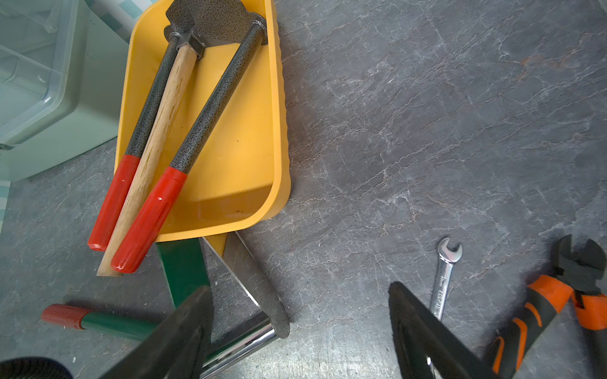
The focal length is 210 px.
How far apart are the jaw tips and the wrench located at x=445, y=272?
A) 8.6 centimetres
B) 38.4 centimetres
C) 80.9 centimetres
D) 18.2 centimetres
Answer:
D)
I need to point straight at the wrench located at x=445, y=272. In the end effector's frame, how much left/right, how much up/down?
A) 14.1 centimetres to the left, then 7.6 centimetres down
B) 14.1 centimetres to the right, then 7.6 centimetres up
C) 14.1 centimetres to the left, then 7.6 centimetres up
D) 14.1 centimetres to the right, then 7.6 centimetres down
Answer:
D)
